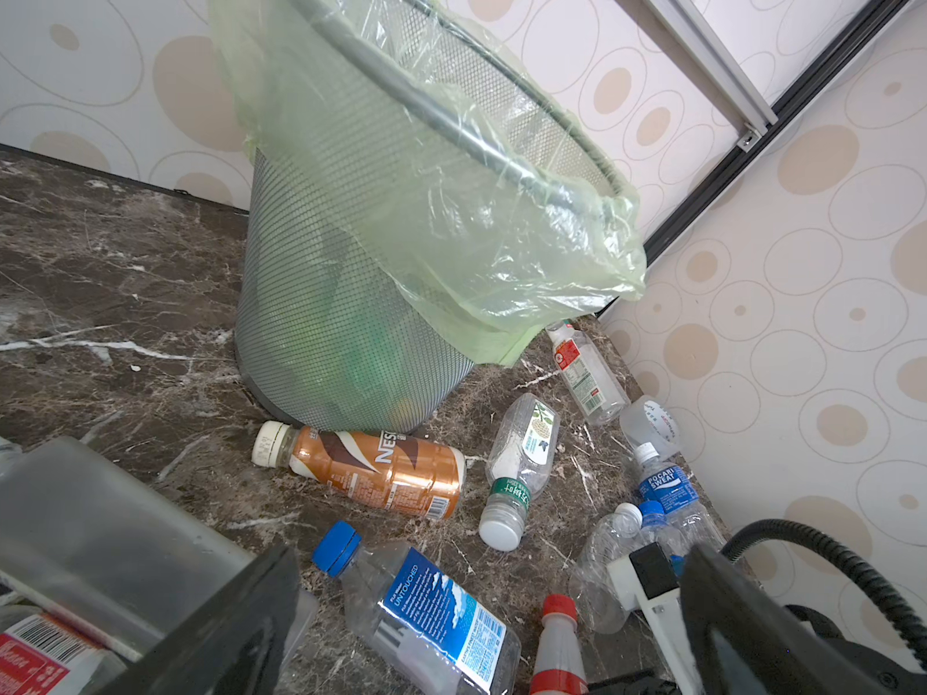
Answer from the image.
Operator: Comparing the brown-labelled bottle at column 393, row 471 with the white red-capped bottle at column 558, row 664, which one lies closer to the fingertips of the gripper?
Robot: the brown-labelled bottle
Operator: From the camera's view, is my hand to the left of the blue-capped bottle at column 431, row 631?
Robot: no
Operator: Looking from the blue-capped bottle at column 431, row 631 in the image, is the brown-labelled bottle at column 393, row 471 up or down?
Robot: up
